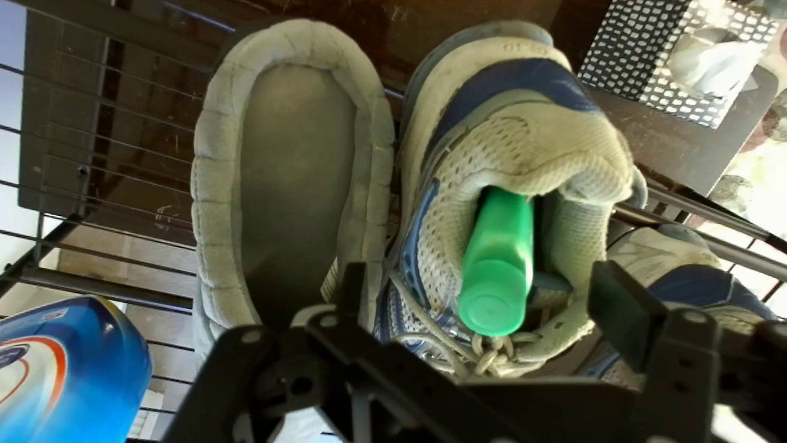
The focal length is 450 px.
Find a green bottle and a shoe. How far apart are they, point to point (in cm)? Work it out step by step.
Green bottle: at (498, 254), depth ~ 15.7 cm
Shoe: at (506, 130), depth ~ 15.8 cm
Difference in the image plane ~ 4.4 cm
Depth difference = 15.8 - 15.7 = 0.1 cm
Total distance = sqrt(difference in the image plane**2 + depth difference**2) = sqrt(4.4**2 + 0.1**2) = 4.4 cm
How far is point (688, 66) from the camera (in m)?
0.457
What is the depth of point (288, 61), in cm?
19.0
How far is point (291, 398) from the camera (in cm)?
11.5
